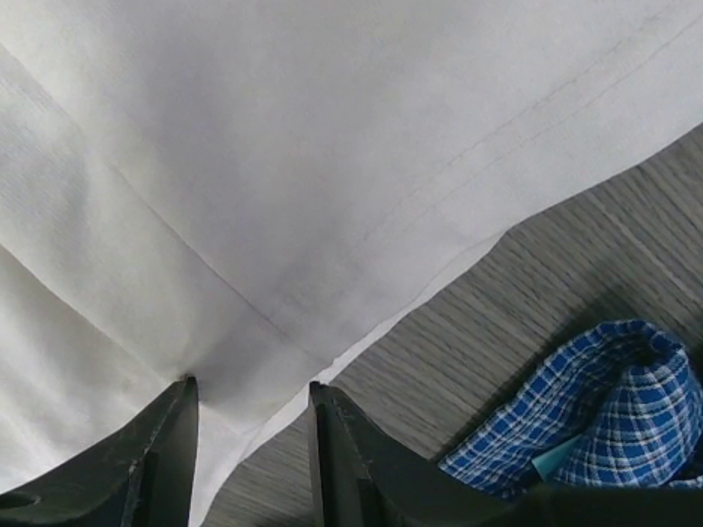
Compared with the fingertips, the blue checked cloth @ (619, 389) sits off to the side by ten centimetres right.
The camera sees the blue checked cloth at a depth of fifteen centimetres.
